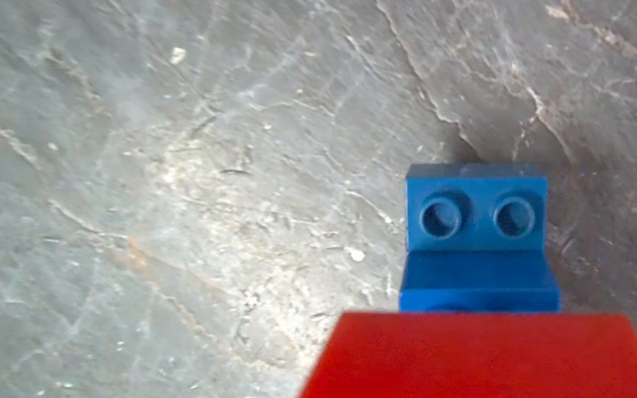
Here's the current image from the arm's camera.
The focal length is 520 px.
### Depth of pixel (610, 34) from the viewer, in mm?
About 126 millimetres.

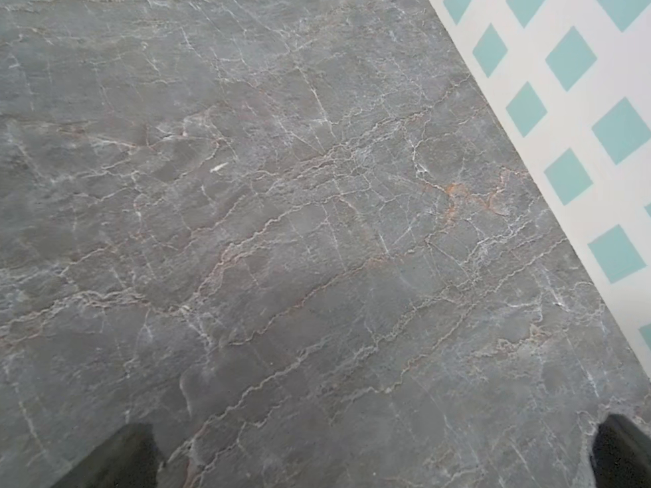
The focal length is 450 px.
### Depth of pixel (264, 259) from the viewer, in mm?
About 200 millimetres.

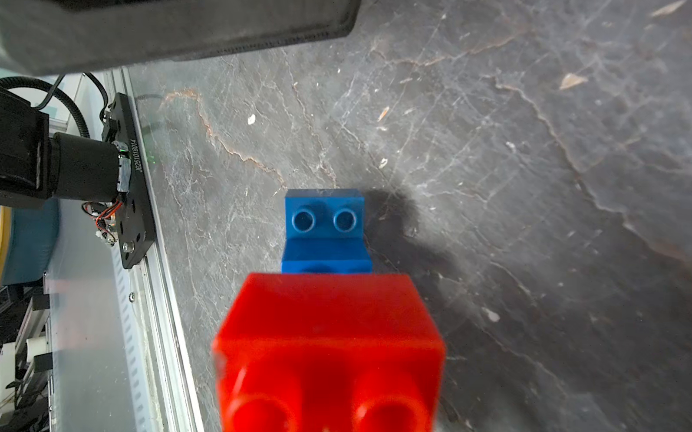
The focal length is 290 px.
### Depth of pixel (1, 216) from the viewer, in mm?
About 449 millimetres.

